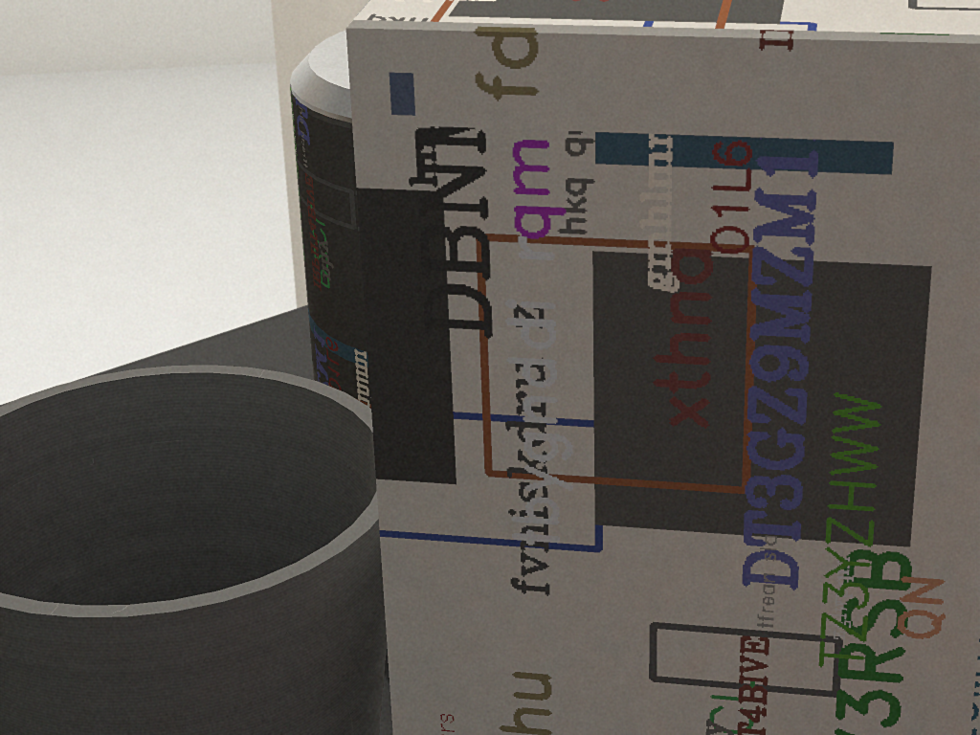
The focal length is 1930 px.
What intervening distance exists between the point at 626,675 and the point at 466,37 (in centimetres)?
9.3

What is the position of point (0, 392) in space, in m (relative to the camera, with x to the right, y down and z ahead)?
(-0.608, 0.032, 2.401)

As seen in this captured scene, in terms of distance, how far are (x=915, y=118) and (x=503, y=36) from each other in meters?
0.050

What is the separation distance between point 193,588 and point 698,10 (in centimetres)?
16.1

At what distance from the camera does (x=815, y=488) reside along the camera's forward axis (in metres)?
0.251

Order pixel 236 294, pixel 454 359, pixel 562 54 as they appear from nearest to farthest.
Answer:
pixel 562 54
pixel 454 359
pixel 236 294

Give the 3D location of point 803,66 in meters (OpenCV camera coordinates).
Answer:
(0.037, -0.035, 0.226)

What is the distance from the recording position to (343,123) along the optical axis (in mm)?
374

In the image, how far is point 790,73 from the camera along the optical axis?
227mm

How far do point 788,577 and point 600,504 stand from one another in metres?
0.027

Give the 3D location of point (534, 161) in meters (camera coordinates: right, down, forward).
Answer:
(0.005, -0.025, 0.238)

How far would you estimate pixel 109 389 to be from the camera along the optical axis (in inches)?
13.10

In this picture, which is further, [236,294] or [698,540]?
[236,294]

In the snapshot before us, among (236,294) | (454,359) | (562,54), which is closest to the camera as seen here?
(562,54)

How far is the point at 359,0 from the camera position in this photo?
6.935ft

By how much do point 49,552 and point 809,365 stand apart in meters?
0.151

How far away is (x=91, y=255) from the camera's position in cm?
278.6

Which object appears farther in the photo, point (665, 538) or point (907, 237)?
point (665, 538)

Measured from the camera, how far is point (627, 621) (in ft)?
0.871

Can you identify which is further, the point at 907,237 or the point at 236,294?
the point at 236,294

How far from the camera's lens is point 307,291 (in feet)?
1.347

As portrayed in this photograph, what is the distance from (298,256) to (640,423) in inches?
85.54

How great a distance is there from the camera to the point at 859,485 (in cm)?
24.9
